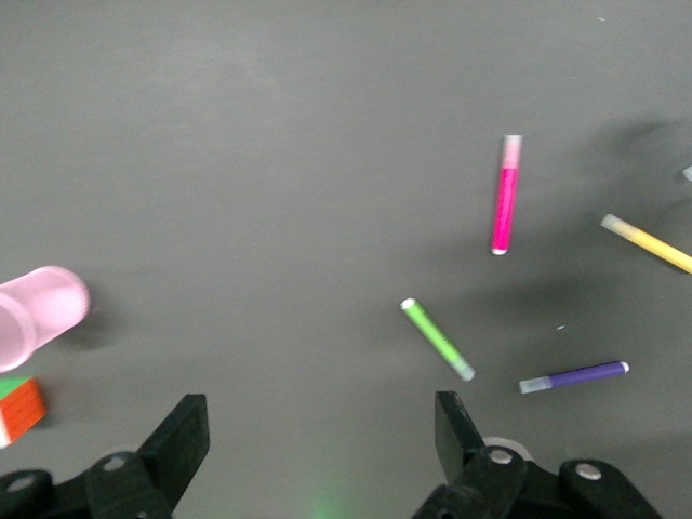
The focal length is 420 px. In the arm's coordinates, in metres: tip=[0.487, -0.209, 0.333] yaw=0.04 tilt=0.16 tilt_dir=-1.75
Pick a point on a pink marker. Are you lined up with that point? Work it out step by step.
Pink marker: at (513, 141)
Spot straight below the gripper: (350, 248)
Offset right in the picture ≈ 0.179 m
Offset up in the picture ≈ 0.118 m
Picture right, in the arm's axes = (cos(yaw), sin(yaw)) = (cos(0.04), sin(0.04)) = (0.999, 0.040)
Picture up, in the arm's axes = (-sin(yaw), cos(yaw)) = (-0.040, 0.999)
Move = offset right × picture right + offset up × picture up = 0.179 × (0.999, 0.040) + 0.118 × (-0.040, 0.999) = (0.174, 0.125) m
New position = tip + move = (0.487, -0.209) + (0.174, 0.125) = (0.661, -0.084) m
Length of the move = √(0.174² + 0.125²) = 0.214 m
Lined up (within 0.02 m)? 0.214 ≥ 0.02, so no
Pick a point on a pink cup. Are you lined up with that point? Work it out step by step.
Pink cup: at (44, 302)
Spot straight below the gripper: (350, 248)
Offset right in the picture ≈ -0.336 m
Offset up in the picture ≈ -0.044 m
Picture right, in the arm's axes = (cos(yaw), sin(yaw)) = (cos(0.04), sin(0.04)) = (0.999, 0.040)
Picture up, in the arm's axes = (-sin(yaw), cos(yaw)) = (-0.040, 0.999)
Move = offset right × picture right + offset up × picture up = -0.336 × (0.999, 0.040) + (-0.044) × (-0.040, 0.999) = (-0.334, -0.057) m
New position = tip + move = (0.487, -0.209) + (-0.334, -0.057) = (0.153, -0.266) m
Length of the move = √((-0.334)² + (-0.057)²) = 0.339 m
Lined up (within 0.02 m)? 0.339 ≥ 0.02, so no
